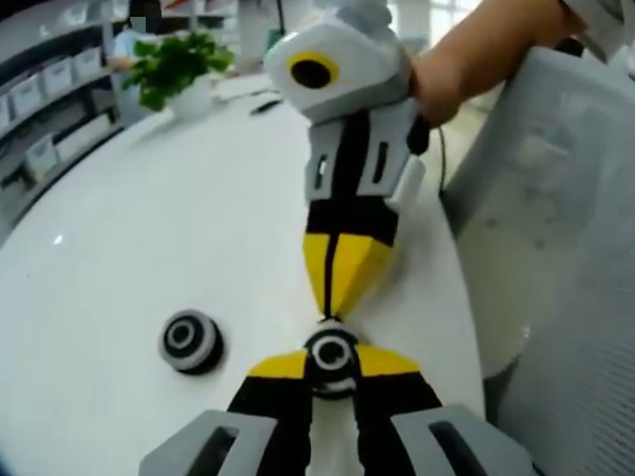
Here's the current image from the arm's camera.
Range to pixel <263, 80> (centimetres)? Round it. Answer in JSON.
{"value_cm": 106}
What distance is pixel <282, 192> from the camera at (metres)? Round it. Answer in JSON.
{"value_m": 0.27}
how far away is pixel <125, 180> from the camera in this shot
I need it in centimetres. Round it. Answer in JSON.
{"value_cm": 39}
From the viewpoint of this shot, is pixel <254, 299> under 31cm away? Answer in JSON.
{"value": true}
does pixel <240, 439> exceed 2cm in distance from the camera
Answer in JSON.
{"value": true}
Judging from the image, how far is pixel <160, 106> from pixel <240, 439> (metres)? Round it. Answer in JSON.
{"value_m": 0.82}
